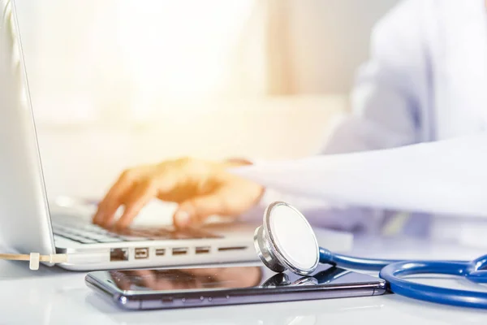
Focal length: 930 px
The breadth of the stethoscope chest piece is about 0.042 m.
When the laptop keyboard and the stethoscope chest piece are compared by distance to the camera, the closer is the stethoscope chest piece.
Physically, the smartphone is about 0.150 m in length.
